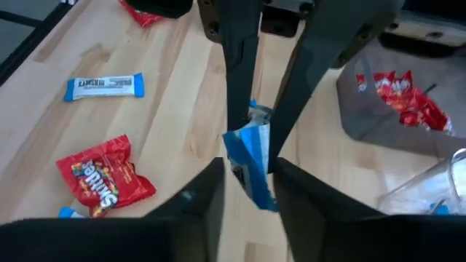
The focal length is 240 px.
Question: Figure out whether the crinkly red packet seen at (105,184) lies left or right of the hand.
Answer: left

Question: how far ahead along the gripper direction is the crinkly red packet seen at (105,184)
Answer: 10.2 cm

